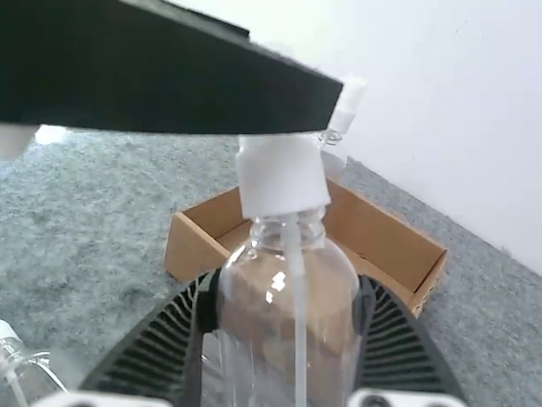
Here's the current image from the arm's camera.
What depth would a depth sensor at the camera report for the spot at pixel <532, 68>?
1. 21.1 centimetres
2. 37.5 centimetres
2. 37.5 centimetres
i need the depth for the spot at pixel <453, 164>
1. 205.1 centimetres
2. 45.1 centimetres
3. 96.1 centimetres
2. 45.1 centimetres
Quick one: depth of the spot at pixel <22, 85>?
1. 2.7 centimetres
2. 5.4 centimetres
2. 5.4 centimetres
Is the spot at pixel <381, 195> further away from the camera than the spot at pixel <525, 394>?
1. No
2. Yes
2. Yes
